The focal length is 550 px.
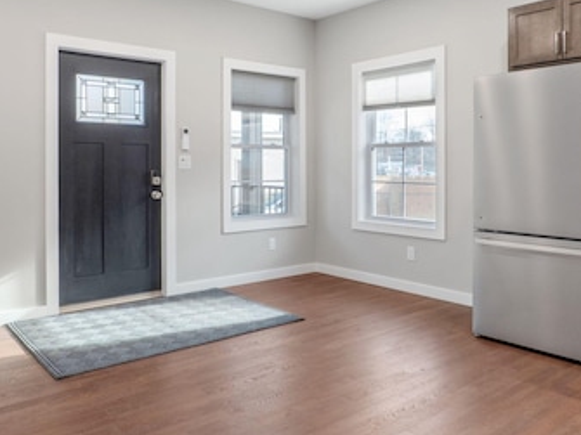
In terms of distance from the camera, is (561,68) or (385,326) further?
(385,326)

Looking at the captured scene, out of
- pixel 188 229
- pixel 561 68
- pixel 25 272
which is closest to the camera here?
pixel 561 68

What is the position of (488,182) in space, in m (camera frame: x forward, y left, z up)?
(3.86, -1.35, 0.25)

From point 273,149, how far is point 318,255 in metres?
1.28

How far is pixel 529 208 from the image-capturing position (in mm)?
3650

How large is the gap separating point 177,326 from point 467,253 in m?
2.46

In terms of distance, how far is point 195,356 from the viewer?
11.6ft

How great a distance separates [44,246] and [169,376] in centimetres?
170

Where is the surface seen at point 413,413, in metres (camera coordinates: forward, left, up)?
(2.81, -0.58, -0.93)

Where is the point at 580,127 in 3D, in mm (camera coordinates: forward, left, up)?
(3353, -1732, 554)

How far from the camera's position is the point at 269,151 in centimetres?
585

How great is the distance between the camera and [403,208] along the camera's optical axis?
17.7 feet

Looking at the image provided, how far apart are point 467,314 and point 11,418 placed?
3.33m

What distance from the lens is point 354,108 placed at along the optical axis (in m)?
5.54

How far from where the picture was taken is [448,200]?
15.9ft

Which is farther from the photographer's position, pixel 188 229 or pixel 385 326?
pixel 188 229

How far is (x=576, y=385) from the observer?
320 centimetres

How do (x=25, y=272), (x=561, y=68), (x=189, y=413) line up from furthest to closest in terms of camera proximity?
1. (x=25, y=272)
2. (x=561, y=68)
3. (x=189, y=413)

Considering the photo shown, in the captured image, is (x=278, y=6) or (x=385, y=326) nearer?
(x=385, y=326)

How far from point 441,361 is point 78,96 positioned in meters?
3.35

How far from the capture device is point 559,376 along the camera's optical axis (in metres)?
3.32

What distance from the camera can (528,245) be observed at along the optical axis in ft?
12.0

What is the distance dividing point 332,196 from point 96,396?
354 cm
